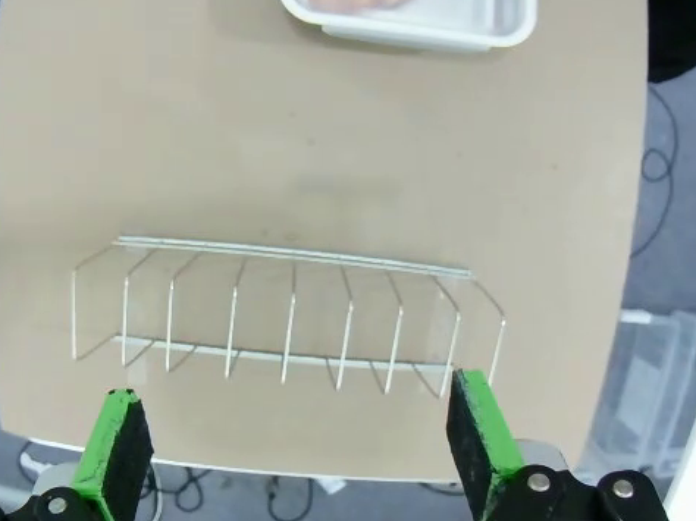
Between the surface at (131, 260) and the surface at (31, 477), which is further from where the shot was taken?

The surface at (31, 477)

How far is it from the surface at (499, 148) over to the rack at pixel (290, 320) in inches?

9.0 inches

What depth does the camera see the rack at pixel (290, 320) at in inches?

17.4 inches

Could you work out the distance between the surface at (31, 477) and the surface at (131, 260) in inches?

57.6 inches

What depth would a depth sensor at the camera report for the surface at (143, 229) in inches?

16.5 inches

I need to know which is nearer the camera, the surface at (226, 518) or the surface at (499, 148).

The surface at (499, 148)

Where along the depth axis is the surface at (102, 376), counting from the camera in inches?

17.3 inches

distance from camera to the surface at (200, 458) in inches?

18.2 inches

